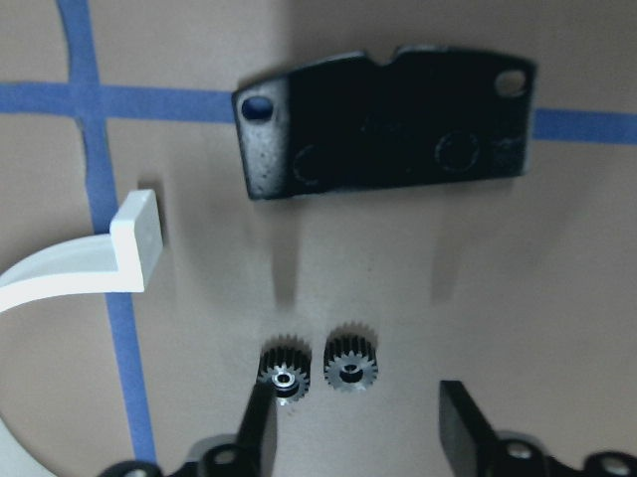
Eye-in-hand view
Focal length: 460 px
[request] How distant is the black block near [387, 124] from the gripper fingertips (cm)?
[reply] 9.5 centimetres
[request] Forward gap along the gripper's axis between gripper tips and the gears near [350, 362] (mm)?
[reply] 22 millimetres
